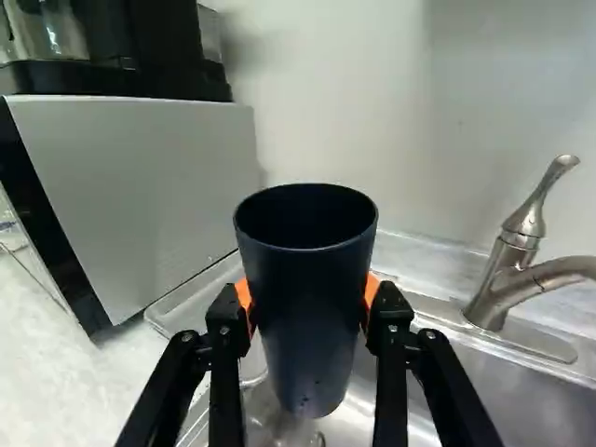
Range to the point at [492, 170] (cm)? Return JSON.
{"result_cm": 37.0}
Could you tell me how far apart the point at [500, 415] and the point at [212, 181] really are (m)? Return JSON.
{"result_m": 0.631}
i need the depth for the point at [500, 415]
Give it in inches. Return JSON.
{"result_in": 13.8}
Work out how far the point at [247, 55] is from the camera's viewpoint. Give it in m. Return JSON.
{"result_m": 0.486}
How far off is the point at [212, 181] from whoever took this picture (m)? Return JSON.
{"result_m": 0.410}
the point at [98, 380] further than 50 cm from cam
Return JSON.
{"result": false}
